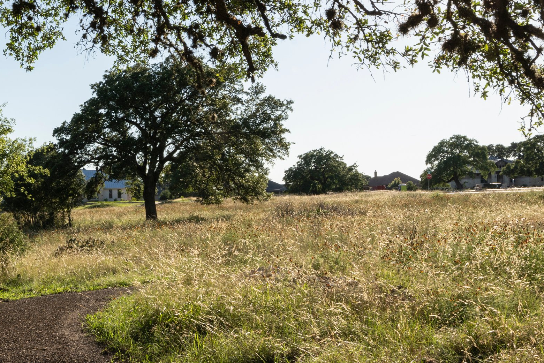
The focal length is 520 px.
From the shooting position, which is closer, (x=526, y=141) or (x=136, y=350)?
(x=136, y=350)

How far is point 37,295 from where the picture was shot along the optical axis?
32.6 feet

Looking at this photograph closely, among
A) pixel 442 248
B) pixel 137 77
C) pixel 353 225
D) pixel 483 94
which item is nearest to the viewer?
pixel 483 94

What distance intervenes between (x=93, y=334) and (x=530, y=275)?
5955 millimetres

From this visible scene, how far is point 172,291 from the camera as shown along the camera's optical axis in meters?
7.53

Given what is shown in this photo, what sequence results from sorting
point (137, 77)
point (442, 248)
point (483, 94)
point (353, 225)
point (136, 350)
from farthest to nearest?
point (137, 77) → point (353, 225) → point (442, 248) → point (483, 94) → point (136, 350)

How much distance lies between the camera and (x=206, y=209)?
35.5m

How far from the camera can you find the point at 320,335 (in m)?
5.93

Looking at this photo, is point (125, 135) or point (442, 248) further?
point (125, 135)

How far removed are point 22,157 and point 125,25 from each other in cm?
692

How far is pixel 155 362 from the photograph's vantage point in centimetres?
568

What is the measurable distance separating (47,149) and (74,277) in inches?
288

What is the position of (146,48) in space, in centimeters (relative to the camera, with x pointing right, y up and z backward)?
(-224, 229, -875)

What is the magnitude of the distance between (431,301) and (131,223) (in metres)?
21.2

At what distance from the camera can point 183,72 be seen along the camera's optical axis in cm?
865

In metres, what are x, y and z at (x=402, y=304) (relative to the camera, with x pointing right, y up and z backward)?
(1.36, -1.41, -6.44)

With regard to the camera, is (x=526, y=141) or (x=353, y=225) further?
(x=353, y=225)

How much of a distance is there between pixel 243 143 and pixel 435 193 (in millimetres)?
24343

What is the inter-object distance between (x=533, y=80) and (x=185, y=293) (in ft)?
15.8

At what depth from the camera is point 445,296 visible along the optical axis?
6672mm

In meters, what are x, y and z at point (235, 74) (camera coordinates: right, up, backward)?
(-0.77, 1.91, -9.37)

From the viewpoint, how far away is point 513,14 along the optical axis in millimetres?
5910

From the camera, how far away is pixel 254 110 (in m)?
29.8
